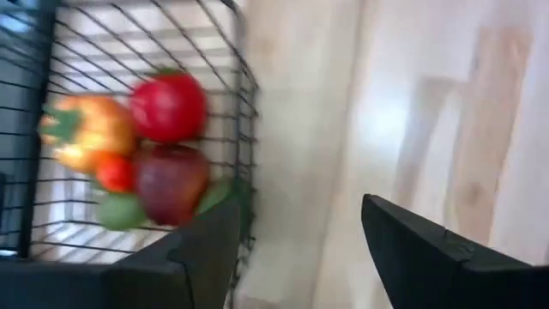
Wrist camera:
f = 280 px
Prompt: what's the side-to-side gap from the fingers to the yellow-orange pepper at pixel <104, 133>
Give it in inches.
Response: 6.6 in left

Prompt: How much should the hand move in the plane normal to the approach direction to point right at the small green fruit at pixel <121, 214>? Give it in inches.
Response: 6.1 in left, 3.2 in down

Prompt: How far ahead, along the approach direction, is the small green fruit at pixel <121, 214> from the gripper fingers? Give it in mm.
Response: roughly 126 mm

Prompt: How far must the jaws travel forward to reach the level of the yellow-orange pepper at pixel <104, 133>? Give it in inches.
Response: roughly 5.7 in

